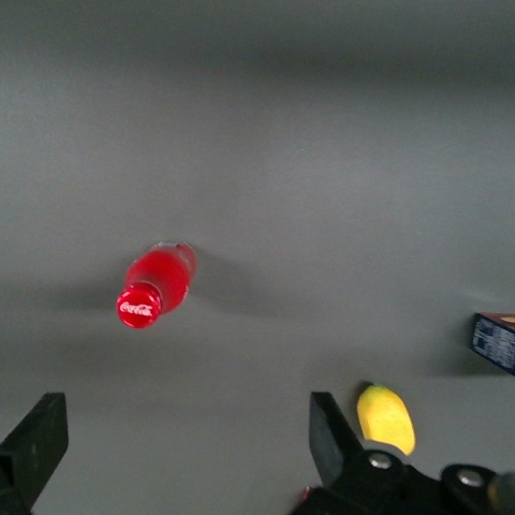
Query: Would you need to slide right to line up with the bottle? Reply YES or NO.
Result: NO.
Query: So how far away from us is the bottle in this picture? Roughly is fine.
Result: 295 millimeters.
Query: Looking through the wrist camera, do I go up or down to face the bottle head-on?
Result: Up.
